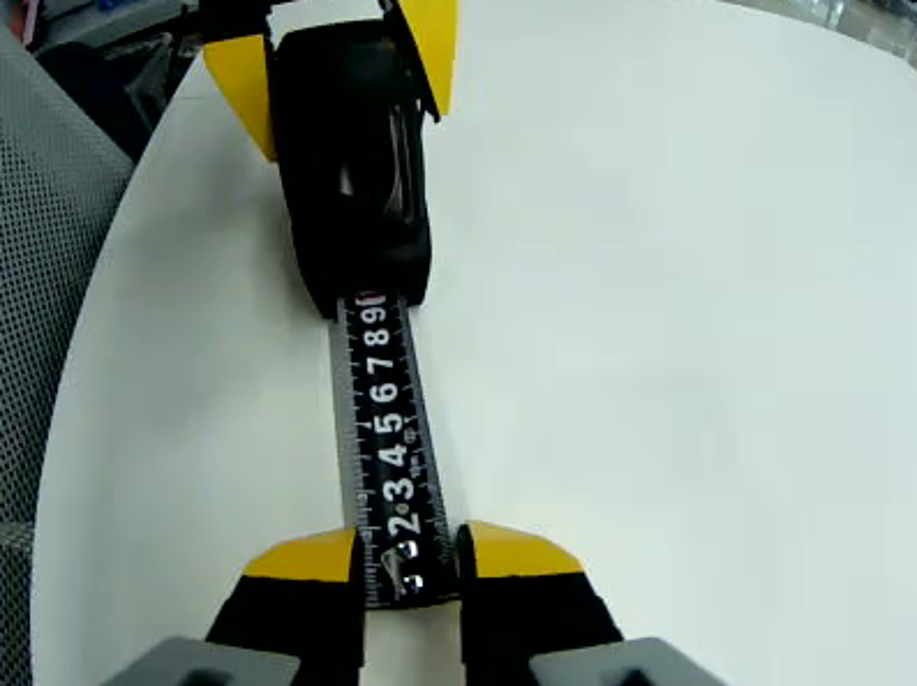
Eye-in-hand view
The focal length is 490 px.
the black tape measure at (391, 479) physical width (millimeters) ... 25
